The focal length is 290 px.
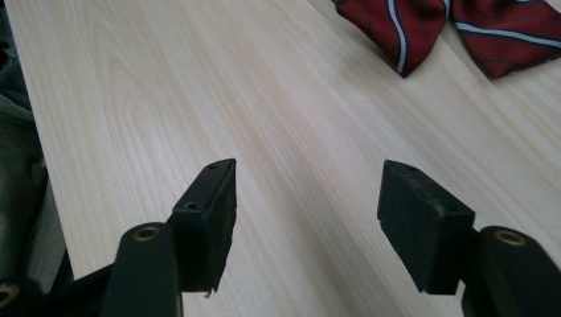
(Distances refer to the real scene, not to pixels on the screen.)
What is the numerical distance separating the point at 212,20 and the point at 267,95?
8.1cm

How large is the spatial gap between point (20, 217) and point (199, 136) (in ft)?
0.603

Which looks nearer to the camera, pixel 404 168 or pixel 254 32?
pixel 404 168

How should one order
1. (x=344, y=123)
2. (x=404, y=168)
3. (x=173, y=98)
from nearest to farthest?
(x=404, y=168) → (x=344, y=123) → (x=173, y=98)

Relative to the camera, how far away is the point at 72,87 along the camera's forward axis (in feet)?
0.709

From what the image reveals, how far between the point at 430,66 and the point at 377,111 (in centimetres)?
4.5

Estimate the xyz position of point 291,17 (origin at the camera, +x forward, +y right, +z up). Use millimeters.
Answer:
(205, 8, 101)

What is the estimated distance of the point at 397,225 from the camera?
8.8 cm

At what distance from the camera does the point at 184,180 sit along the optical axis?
17.7 cm

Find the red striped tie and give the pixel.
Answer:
[425,27]

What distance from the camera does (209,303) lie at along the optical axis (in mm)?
152

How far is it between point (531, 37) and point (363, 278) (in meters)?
0.167

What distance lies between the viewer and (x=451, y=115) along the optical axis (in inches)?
6.52

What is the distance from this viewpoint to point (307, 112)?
0.180 m

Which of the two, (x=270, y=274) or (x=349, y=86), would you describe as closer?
(x=270, y=274)

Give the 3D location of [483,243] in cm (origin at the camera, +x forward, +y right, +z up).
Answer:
(6.3, 4.5, -1.9)

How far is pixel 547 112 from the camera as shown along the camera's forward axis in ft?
0.519

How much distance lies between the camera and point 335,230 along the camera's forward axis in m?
0.155
